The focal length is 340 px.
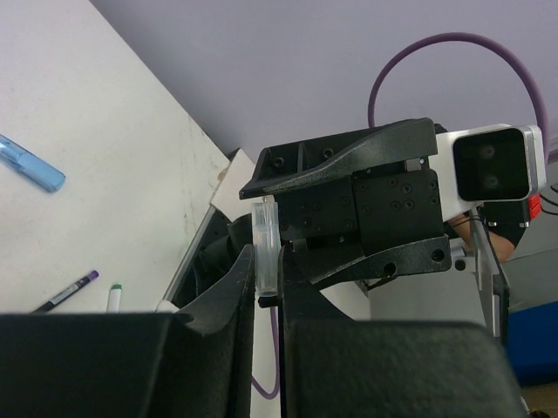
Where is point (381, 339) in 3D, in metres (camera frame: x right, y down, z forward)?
(0.011, 0.014, 0.037)

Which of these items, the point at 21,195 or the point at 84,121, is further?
the point at 84,121

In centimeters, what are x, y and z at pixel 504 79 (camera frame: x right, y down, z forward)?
(38.4, -23.0, 58.6)

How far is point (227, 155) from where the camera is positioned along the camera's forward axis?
0.755m

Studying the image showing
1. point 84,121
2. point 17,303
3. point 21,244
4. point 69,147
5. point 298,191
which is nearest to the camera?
point 298,191

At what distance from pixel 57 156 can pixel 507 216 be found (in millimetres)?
471

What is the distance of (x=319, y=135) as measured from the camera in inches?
27.71

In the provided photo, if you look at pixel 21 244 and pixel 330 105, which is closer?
pixel 21 244

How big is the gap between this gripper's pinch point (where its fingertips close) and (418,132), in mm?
116

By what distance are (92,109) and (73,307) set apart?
280 mm

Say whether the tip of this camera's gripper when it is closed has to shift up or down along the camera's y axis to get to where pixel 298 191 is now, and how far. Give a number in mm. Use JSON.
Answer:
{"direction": "up", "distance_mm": 37}

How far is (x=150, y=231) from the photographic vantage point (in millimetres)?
484

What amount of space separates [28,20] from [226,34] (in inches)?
11.47

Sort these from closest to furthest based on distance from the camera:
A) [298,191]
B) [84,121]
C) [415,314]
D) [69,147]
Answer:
[298,191]
[69,147]
[84,121]
[415,314]

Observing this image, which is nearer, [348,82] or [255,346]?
[255,346]

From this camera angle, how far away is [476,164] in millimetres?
208

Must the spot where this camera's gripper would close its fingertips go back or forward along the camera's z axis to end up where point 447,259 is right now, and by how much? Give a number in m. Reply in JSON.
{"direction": "forward", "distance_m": 0.045}

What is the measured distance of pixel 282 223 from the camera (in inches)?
8.62

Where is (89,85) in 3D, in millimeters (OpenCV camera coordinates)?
(-285, -184, 492)

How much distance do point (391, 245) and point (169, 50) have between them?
60.8 cm

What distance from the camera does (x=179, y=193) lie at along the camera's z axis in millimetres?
559

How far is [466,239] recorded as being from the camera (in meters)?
0.767

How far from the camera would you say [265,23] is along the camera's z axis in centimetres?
58.7

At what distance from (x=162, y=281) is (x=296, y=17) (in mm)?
479

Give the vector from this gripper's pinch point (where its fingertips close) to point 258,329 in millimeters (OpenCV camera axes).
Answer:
(-36, 179, 436)

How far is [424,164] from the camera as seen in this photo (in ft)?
0.688

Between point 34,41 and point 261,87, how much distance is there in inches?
14.03
